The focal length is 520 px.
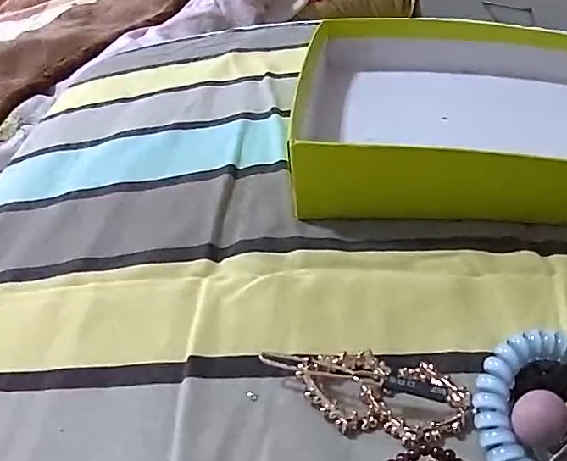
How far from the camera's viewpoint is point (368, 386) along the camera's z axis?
140 millimetres

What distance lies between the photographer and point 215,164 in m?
0.24

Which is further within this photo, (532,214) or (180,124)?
(180,124)

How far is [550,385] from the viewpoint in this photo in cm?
11.8

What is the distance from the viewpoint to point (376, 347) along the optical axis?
0.494 feet

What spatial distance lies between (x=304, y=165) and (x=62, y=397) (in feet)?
0.37

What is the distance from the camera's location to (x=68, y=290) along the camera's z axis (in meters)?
0.19

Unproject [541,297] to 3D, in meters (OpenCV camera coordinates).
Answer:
(0.085, 0.020, 0.158)

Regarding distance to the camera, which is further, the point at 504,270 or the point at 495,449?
the point at 504,270

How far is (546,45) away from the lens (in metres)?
0.28

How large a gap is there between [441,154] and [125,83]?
0.25 m

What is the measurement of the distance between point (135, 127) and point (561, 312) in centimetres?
23.5

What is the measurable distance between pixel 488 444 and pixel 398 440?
0.081 feet

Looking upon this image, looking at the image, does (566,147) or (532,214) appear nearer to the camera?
(532,214)

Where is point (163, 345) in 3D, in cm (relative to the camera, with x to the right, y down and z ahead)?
(-3.9, 3.5, 16.3)

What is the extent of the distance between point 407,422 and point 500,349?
0.108 ft

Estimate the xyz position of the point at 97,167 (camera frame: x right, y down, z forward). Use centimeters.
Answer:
(-9.6, -3.7, 25.9)

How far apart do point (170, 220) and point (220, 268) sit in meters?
0.04

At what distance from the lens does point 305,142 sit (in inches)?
6.98

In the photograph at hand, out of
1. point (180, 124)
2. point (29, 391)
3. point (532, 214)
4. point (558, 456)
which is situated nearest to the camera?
point (558, 456)

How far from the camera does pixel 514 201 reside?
0.584 ft

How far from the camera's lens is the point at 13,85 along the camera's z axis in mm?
531

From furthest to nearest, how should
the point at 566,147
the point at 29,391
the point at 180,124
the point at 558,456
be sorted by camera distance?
the point at 180,124, the point at 566,147, the point at 29,391, the point at 558,456
